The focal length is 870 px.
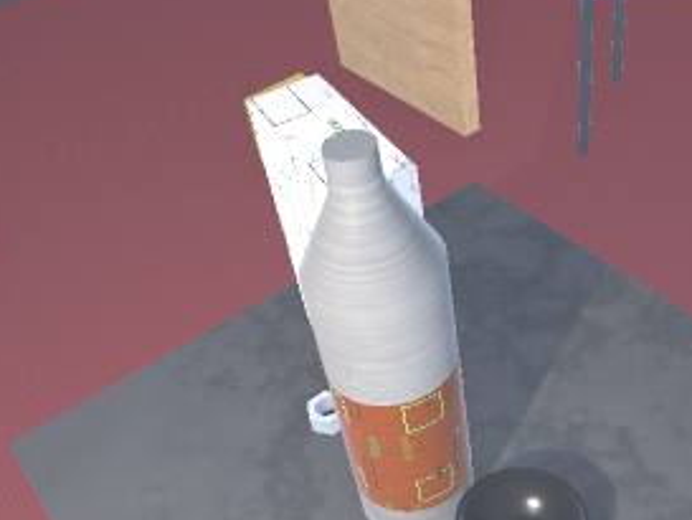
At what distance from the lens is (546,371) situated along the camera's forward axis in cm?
73.3

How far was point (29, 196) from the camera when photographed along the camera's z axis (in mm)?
2590

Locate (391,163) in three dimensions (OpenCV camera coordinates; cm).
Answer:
(3.1, -6.2, 58.9)

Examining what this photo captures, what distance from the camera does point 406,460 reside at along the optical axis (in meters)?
0.563

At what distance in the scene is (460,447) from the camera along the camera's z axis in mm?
586

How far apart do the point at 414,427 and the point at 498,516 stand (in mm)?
133

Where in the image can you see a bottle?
(389, 343)

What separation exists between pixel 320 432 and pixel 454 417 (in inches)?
7.47

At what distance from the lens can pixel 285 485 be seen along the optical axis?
0.687 meters

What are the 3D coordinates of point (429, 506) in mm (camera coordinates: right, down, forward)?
(59, 173, 597)

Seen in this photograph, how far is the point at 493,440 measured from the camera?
68.6 cm

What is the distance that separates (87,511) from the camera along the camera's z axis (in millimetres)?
703

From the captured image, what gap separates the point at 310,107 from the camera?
66.3 centimetres
